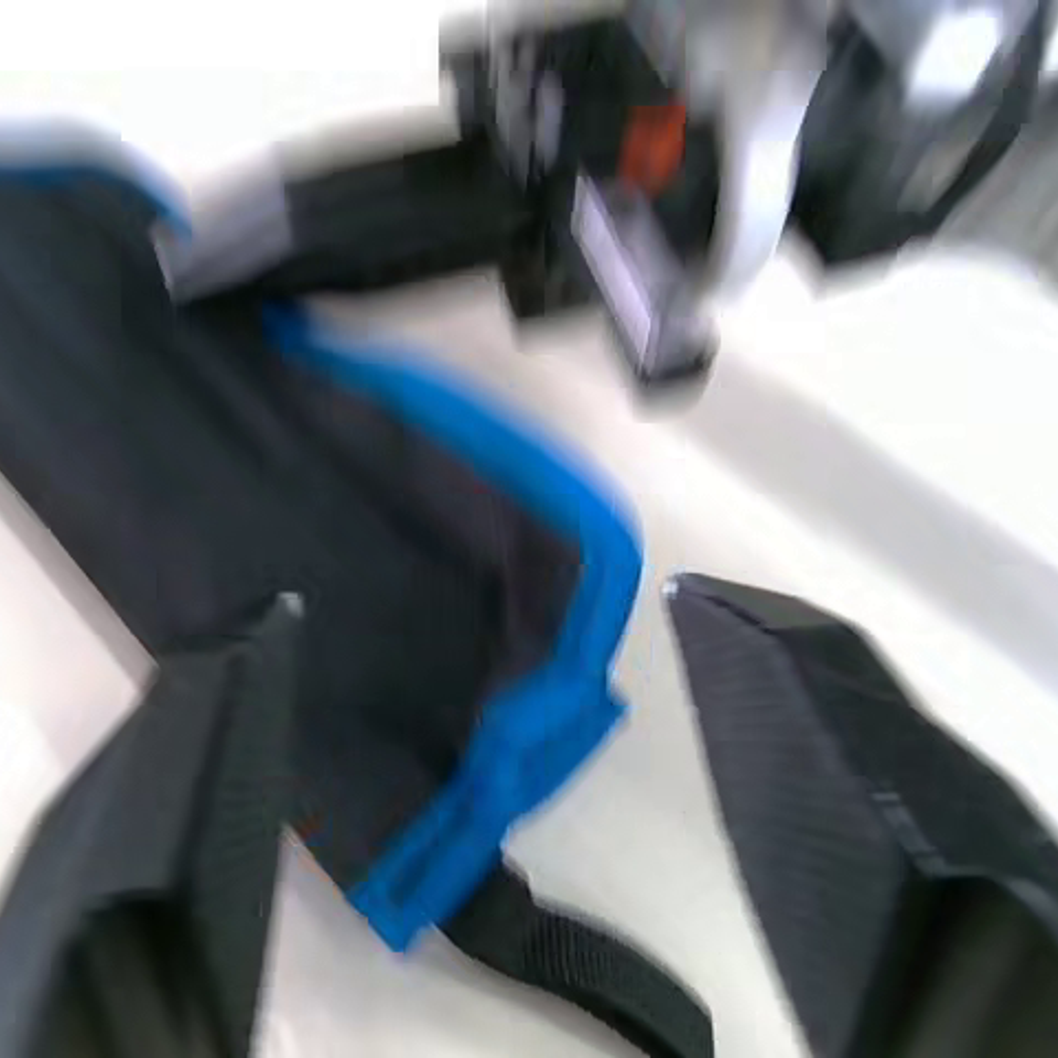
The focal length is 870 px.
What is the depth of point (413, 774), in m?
0.13
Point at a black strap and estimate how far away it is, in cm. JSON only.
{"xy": [567, 957], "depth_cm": 14.4}
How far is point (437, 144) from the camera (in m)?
0.17
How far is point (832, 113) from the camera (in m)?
0.15
